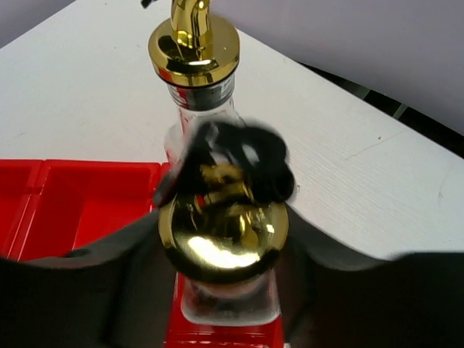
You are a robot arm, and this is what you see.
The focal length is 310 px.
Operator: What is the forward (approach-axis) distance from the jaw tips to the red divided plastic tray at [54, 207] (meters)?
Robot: about 0.078 m
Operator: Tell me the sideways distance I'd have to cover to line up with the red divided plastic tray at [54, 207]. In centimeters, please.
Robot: left 18.3 cm
